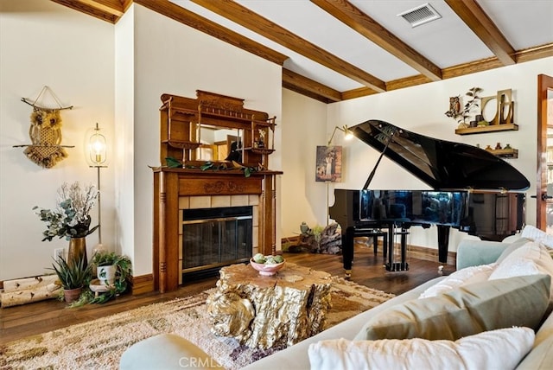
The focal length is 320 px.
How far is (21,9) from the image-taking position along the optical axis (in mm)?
3260

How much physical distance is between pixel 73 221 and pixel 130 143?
979 mm

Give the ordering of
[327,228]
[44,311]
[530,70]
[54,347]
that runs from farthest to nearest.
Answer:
[327,228]
[530,70]
[44,311]
[54,347]

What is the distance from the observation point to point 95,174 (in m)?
3.71

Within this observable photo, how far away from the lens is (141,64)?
133 inches

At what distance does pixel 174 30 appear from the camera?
3619 mm

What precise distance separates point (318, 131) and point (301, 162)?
2.54ft

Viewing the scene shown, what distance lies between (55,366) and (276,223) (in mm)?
2978

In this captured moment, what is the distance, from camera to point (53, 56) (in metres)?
3.43

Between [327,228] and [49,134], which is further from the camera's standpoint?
[327,228]

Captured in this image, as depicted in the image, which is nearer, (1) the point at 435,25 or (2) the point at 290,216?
(1) the point at 435,25

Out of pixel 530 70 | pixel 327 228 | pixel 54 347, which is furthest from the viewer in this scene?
pixel 327 228

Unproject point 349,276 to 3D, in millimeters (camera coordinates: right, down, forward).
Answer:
(868, 1084, 3762)

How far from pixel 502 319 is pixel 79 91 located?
4.21m

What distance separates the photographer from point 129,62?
3.42m

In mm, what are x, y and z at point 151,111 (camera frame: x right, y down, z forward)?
(-1361, -805, 3447)

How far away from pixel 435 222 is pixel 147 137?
322 cm

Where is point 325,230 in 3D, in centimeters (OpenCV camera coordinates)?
(83, 77, 536)

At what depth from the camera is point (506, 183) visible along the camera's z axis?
3.45m

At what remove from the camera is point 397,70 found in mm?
4832

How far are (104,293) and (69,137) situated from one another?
178cm

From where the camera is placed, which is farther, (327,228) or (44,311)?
(327,228)

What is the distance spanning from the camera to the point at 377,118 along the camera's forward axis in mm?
5562
